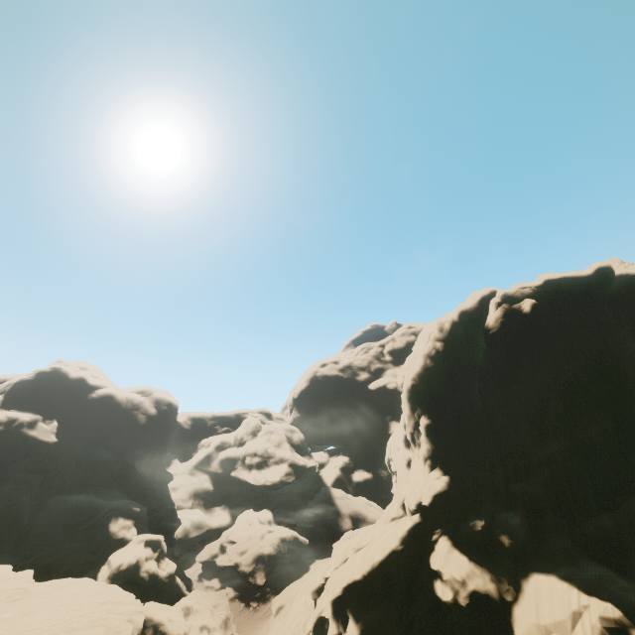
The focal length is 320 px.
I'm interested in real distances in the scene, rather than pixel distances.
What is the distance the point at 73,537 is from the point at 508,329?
210 feet

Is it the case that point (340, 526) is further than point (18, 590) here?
Yes

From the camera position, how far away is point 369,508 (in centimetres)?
7744

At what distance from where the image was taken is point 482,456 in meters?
31.6

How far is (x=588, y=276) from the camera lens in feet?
108

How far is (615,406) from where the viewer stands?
27641mm

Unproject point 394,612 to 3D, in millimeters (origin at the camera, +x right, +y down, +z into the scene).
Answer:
(6244, 23969, 25781)

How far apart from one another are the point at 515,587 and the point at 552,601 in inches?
101

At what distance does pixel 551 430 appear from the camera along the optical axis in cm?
3025

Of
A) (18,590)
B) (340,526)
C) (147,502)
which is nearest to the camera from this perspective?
(18,590)

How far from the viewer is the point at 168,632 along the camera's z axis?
116 ft

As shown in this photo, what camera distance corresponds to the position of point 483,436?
32.0 meters

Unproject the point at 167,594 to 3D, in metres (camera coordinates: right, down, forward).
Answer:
(-20.82, 38.40, 43.97)

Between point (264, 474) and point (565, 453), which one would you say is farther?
point (264, 474)

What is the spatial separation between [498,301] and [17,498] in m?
68.1

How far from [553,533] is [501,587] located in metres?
6.81

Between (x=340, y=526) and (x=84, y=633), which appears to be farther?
(x=340, y=526)

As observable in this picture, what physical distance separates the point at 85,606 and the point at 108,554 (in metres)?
17.0

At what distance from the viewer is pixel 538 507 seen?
92.6ft

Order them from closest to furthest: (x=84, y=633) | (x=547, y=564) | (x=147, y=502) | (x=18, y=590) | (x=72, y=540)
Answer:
(x=547, y=564)
(x=84, y=633)
(x=18, y=590)
(x=72, y=540)
(x=147, y=502)

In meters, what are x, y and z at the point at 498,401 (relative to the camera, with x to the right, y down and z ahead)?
(17.67, 8.18, 30.98)

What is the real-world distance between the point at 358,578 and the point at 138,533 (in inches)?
1592

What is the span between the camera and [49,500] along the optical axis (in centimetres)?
4981
